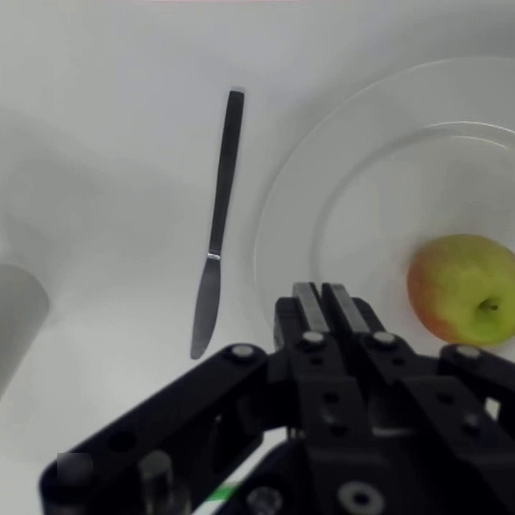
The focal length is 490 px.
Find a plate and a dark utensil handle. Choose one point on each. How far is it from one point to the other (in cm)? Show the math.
Plate: pixel (479, 147), depth ≈ 31.3 cm
Dark utensil handle: pixel (234, 99), depth ≈ 32.0 cm
Offset across the image ≈ 16.0 cm
Depth offset = 32.0 - 31.3 = 0.7 cm
Total distance = √(offset across the image² + depth offset²) = √(16.0² + 0.7²) = 16.0 cm
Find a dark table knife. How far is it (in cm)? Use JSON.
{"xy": [209, 287], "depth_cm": 36.7}
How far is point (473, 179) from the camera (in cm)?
32.0
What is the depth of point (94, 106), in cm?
32.7
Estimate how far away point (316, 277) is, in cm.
34.5
